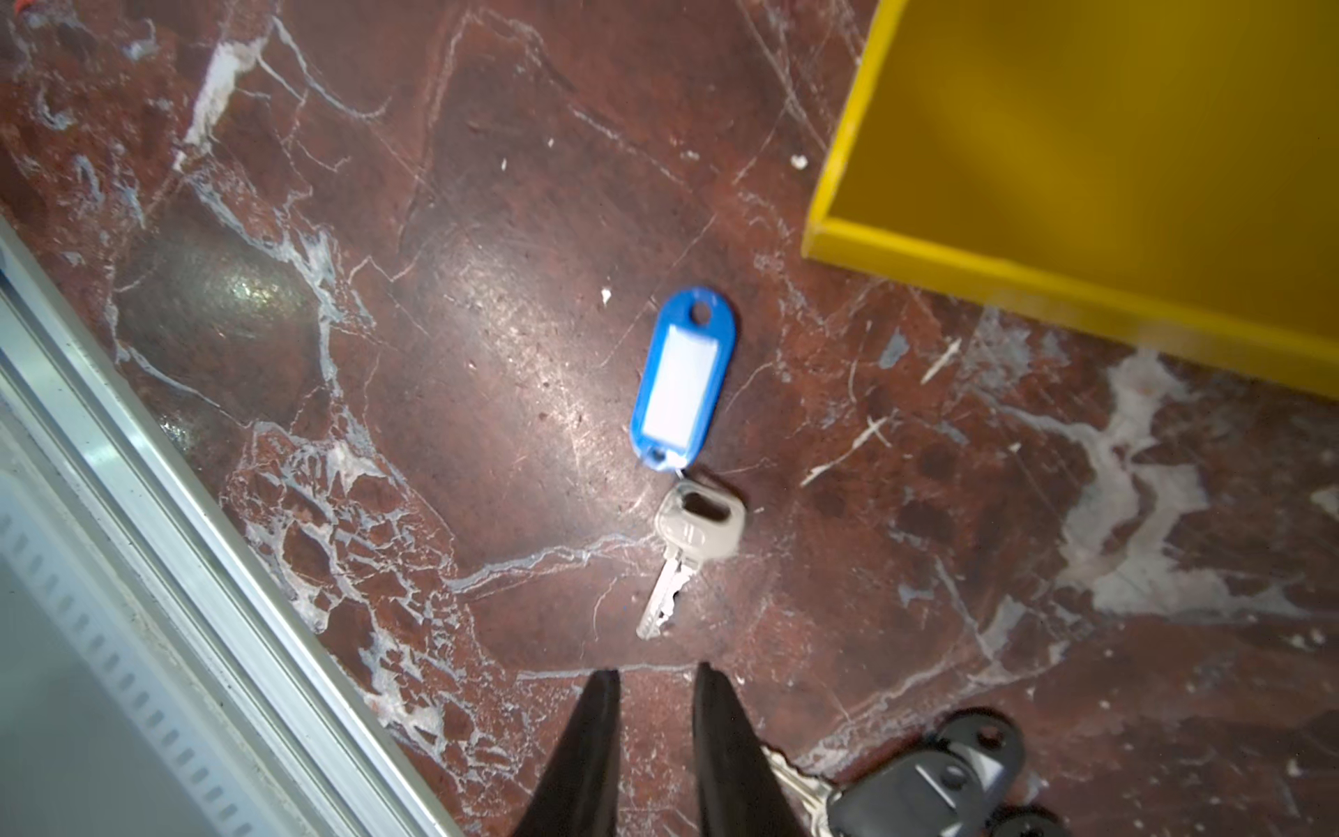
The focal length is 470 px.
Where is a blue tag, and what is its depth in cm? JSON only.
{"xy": [690, 347], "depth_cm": 12.9}
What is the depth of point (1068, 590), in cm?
12.3
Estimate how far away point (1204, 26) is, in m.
0.093
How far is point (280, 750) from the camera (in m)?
0.213
